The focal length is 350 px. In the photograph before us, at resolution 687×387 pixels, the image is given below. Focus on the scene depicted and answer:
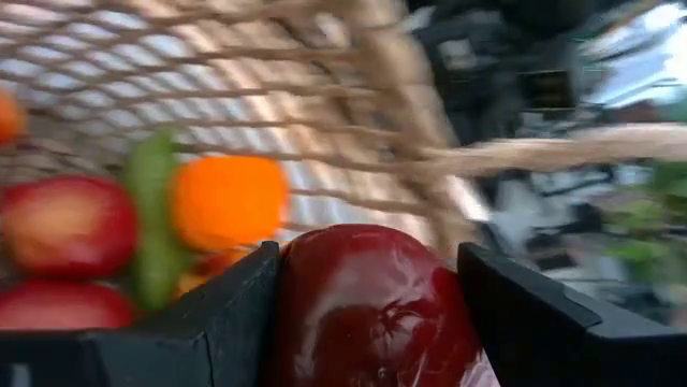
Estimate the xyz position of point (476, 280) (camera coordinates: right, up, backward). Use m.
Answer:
(0.036, -0.023, -0.094)

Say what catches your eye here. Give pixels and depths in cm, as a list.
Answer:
- orange fruit (228, 199): 20.6 cm
- basket (214, 63): 20.9 cm
- dark red fruit (371, 302): 8.3 cm

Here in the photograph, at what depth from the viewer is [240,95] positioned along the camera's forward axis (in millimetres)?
227

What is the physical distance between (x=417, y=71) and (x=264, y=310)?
0.10 meters

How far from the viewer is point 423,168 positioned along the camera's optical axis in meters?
0.17

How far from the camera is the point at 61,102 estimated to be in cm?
22.3

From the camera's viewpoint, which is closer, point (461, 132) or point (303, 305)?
point (303, 305)

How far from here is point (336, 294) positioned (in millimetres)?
85

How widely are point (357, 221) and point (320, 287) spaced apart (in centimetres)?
15.1

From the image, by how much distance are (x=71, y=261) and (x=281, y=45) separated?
14.6 centimetres

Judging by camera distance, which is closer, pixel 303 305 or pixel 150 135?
pixel 303 305

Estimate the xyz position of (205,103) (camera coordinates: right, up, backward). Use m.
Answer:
(-0.094, 0.063, -0.237)

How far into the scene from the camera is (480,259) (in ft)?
0.30

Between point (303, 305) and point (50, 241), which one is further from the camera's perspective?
point (50, 241)

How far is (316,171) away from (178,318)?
0.19m

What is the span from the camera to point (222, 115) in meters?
0.24

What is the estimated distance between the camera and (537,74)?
281mm

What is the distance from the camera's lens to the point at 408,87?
14.1 cm
